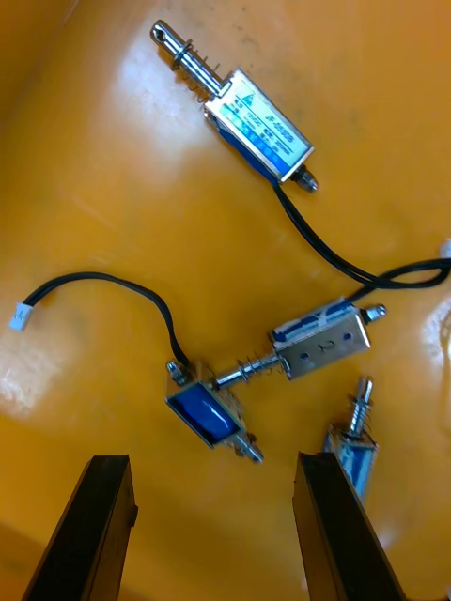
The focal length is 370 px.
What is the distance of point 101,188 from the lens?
0.383 feet

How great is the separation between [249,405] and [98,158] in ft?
0.336

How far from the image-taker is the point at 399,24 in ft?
0.348

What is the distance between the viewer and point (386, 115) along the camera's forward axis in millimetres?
113

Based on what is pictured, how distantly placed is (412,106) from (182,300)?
9.5 centimetres

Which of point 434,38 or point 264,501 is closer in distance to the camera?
point 434,38

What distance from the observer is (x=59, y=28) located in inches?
4.05

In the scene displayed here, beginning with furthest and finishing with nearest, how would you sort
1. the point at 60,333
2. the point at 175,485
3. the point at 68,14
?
the point at 175,485
the point at 60,333
the point at 68,14

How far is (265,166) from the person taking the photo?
0.103 m

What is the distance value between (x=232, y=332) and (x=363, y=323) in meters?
0.044

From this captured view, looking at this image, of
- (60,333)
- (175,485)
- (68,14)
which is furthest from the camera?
(175,485)

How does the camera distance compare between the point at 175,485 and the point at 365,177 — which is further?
the point at 175,485

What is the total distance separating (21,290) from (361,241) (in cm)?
11.7

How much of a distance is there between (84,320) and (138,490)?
78 mm

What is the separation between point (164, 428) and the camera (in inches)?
5.69

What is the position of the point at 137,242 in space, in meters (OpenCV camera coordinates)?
(-0.026, -0.016, 0.122)

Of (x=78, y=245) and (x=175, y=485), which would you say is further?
(x=175, y=485)

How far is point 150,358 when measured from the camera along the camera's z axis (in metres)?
0.135

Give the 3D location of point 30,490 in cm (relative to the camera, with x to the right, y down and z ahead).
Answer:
(-7.7, 8.3, 15.2)

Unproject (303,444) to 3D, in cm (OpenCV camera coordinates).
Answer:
(3.5, 6.2, 14.9)

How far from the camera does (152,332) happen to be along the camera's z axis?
132 mm

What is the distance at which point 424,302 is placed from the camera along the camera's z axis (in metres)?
0.133

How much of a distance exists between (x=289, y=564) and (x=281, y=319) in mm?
123
